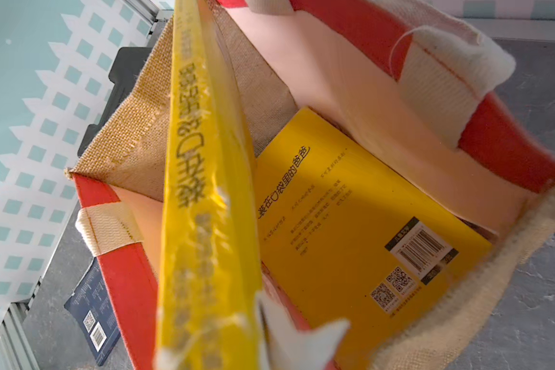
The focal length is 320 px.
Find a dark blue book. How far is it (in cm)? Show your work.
Location: (87, 304)
Edge pixels: (80, 281), (105, 360)
Size in the image = √((105 − 80)² + (360 − 281)²) = 83 px
Real size ≈ 15.1 cm
Depth = focal length × real size / size in the image = 320 × 15.1 / 83 = 58.2 cm
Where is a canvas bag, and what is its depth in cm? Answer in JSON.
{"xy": [355, 52], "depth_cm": 18.2}
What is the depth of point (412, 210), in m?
0.260
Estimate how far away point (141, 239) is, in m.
0.239
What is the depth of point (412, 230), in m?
0.257
